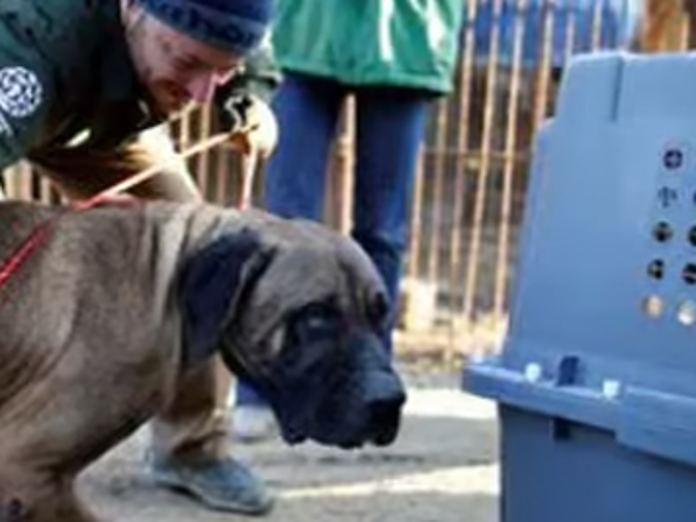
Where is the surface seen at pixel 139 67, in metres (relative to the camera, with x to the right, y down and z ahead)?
(-0.42, -0.39, 2.62)

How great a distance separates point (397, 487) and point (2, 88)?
1.87m

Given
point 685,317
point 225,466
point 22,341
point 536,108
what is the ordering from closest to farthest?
point 685,317 → point 22,341 → point 225,466 → point 536,108

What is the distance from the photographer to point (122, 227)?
2.67 meters

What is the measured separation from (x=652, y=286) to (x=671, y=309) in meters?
0.06

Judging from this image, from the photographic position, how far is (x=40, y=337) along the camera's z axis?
2523 mm

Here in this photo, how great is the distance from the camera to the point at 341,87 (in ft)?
13.2

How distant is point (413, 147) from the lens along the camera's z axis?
4.12 meters

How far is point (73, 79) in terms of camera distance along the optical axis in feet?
8.38

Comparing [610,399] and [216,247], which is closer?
[610,399]

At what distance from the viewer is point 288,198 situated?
3992mm

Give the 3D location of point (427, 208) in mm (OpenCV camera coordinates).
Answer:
(517, -347, 8703)

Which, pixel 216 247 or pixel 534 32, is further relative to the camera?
pixel 534 32

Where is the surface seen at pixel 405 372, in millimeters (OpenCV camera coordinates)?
(253, 492, 5848)

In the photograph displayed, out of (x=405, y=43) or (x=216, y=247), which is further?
(x=405, y=43)

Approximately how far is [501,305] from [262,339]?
16.0 feet

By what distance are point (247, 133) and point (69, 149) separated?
1.43 ft

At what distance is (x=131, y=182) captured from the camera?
295 centimetres

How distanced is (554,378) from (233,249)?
71 cm

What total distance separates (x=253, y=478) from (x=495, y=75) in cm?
423

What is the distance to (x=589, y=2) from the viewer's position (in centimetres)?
698

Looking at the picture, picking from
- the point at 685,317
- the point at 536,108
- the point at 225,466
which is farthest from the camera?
the point at 536,108

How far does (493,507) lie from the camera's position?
3.60 meters
